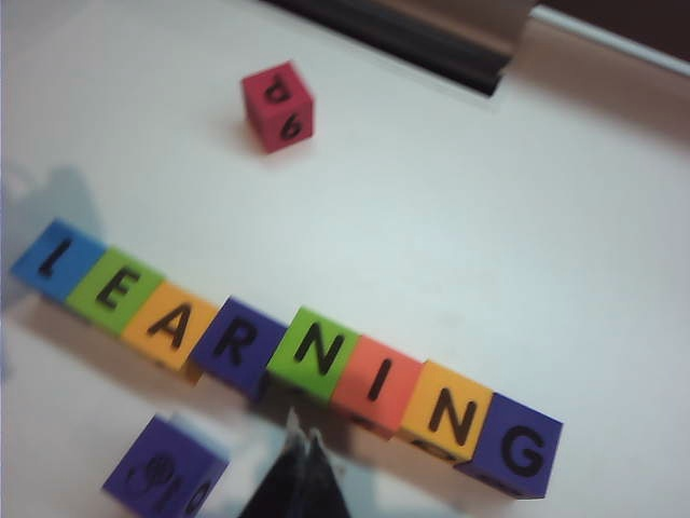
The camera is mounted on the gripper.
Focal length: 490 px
Moving straight along its axis, the tool tip reaches the level of the blue block @ (54, 264) after 9.6 in.
The Euclidean distance from the gripper fingertips to the green block @ (119, 285) is 12.4 in.
The blue block @ (54, 264) is positioned to the gripper's left.
